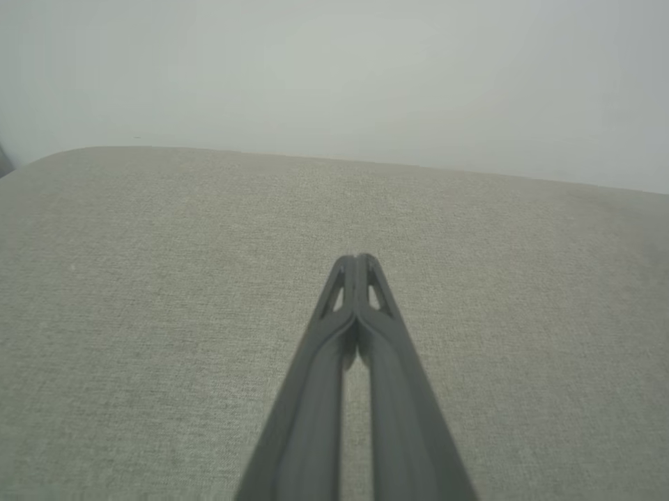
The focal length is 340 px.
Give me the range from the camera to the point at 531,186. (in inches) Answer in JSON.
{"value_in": 17.6}

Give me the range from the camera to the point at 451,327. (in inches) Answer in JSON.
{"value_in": 9.7}

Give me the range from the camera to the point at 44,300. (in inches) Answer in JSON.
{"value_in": 10.1}

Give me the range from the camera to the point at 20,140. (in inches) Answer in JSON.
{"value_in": 27.5}

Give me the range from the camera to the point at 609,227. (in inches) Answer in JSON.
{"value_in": 14.1}

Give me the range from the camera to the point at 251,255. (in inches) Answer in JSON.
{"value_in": 11.7}

